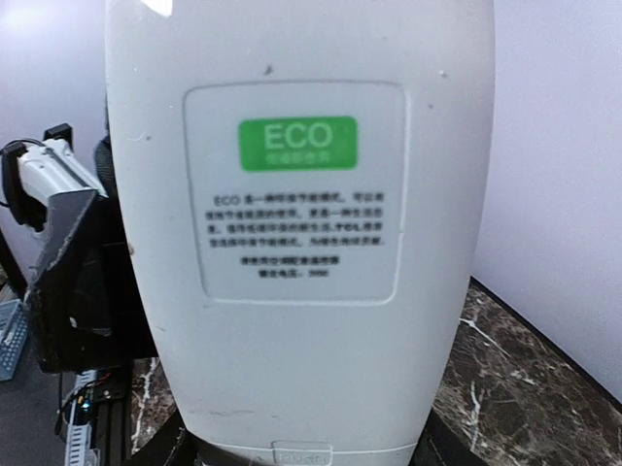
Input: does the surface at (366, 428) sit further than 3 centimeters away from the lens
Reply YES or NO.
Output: YES
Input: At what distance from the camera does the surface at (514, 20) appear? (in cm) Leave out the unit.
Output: 38.8
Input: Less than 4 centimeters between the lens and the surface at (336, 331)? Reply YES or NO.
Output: NO
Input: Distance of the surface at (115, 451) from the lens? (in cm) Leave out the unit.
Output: 5.5
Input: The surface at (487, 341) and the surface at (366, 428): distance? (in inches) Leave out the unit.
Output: 21.7
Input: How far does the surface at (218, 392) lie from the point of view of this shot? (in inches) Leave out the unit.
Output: 2.6
